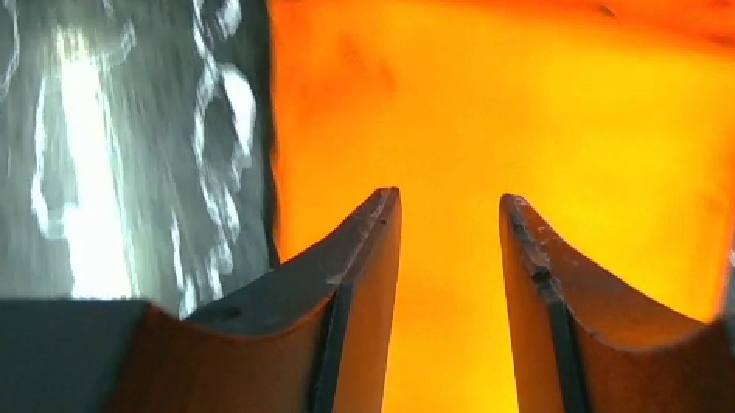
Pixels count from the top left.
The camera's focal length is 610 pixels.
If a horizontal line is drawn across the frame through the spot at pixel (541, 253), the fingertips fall above it.
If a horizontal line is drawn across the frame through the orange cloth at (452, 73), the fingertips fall below it.
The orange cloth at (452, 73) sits 89 millimetres from the gripper's fingertips.
